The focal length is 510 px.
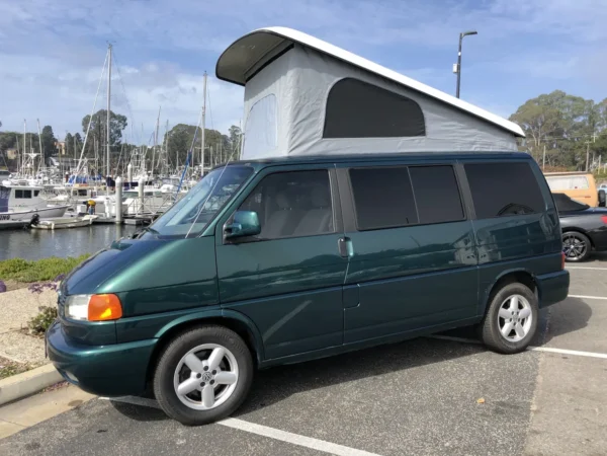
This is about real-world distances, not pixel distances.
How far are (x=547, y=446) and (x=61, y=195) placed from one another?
47.9 meters

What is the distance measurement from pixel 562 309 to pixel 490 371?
2937 millimetres

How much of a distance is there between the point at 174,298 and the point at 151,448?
1.02 metres

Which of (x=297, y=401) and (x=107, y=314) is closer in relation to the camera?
(x=107, y=314)

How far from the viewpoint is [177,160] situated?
7612 cm

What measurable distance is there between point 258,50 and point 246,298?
110 inches

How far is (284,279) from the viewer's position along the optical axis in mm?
3938

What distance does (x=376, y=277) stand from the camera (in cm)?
432

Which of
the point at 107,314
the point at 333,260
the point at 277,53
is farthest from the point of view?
the point at 277,53

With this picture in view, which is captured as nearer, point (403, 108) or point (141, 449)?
point (141, 449)

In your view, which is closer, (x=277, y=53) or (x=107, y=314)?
(x=107, y=314)

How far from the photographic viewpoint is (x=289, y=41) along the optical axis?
15.4 ft

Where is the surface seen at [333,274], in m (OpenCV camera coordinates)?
(0.24, 0.37, 4.13)

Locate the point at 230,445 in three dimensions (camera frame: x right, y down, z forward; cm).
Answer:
(-50, 149, 350)

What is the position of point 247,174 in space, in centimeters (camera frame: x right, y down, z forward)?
(-45, -43, 412)

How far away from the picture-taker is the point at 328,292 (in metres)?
4.11

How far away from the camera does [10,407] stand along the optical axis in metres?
4.24

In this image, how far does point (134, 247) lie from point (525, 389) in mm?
3409

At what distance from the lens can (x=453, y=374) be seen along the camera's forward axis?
185 inches

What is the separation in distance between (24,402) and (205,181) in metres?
2.43

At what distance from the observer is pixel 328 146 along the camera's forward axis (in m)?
4.74

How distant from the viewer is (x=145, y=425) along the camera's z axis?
3832 millimetres

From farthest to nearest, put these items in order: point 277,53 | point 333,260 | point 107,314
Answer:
point 277,53, point 333,260, point 107,314
